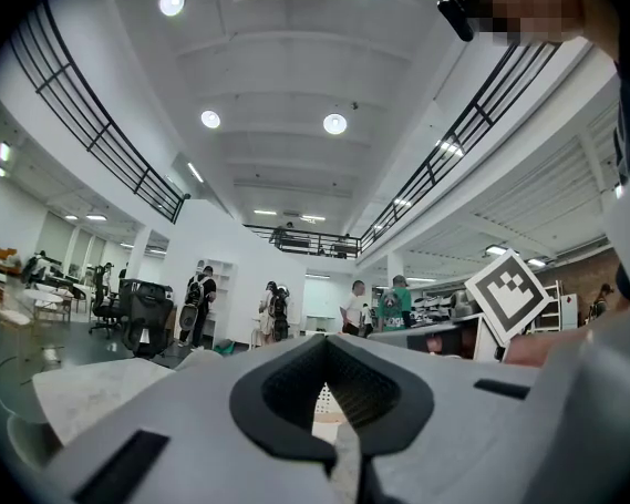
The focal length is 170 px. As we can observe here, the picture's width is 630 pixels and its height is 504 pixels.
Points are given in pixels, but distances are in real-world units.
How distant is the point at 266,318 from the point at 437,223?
2.99 m

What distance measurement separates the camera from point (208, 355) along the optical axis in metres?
0.86

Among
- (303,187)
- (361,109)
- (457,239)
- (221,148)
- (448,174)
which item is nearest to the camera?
(448,174)

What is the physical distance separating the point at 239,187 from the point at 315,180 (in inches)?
138.36

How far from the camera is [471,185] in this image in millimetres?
1382

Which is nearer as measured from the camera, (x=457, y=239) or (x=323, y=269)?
(x=457, y=239)

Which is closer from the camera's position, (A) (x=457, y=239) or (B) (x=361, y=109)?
(A) (x=457, y=239)

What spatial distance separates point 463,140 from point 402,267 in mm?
2556

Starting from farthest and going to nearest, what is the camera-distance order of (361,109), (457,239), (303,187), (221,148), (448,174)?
(303,187) → (221,148) → (361,109) → (457,239) → (448,174)

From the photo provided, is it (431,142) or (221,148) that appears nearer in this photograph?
(431,142)

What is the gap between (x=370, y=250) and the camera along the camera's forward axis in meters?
4.33

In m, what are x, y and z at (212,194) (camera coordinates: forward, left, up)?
(5.974, 4.110, 2.297)

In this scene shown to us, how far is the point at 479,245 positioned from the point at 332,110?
510.6 cm

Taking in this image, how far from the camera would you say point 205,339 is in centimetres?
316.1

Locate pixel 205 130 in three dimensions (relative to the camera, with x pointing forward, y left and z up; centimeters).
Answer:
(411.0, 348.5, 382.6)

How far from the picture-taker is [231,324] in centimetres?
340.0

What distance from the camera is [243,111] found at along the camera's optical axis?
3813 millimetres

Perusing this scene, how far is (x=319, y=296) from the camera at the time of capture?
231.72 inches

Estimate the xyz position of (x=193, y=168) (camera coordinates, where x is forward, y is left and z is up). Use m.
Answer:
(4.468, 3.939, 2.675)

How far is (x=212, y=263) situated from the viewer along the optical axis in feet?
11.74

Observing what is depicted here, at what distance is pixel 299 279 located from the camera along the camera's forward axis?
3946 millimetres

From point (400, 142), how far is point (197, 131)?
18.578 ft

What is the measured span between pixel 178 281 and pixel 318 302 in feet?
14.19
